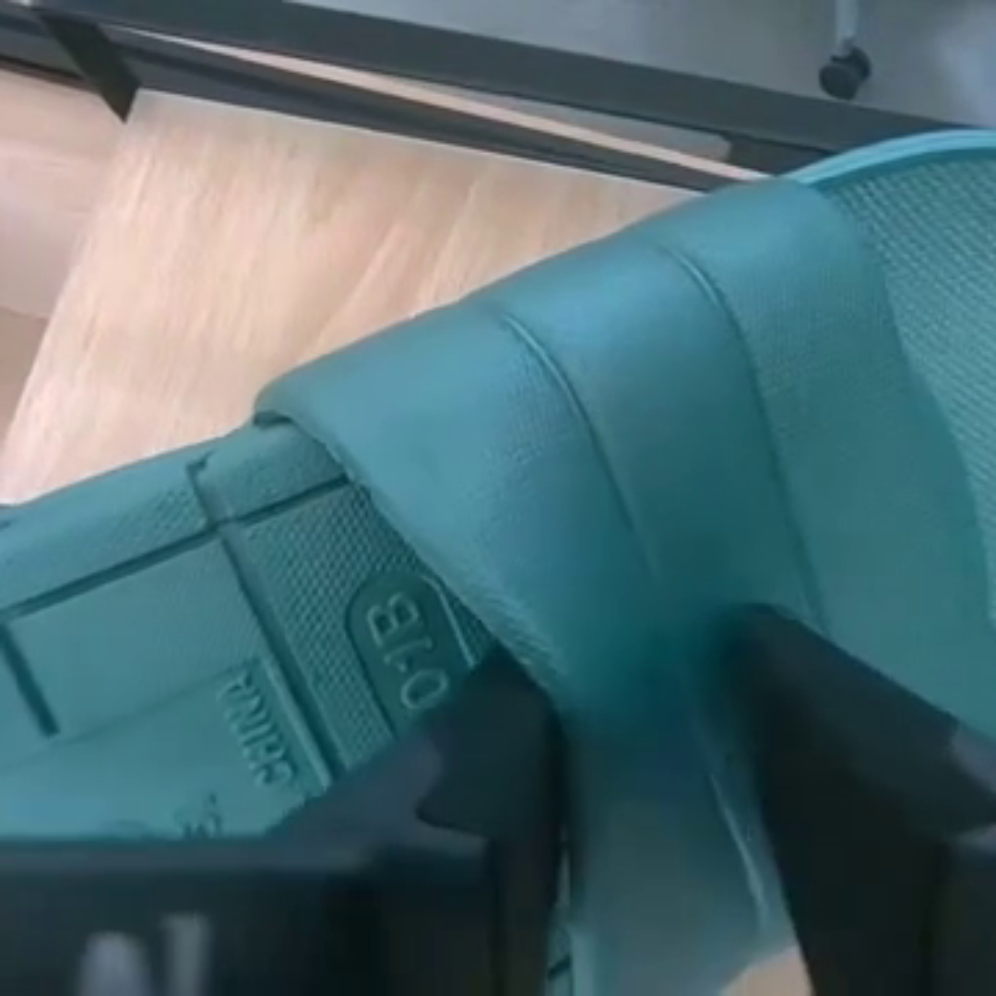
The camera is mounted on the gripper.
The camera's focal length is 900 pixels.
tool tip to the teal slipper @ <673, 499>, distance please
2.6 cm
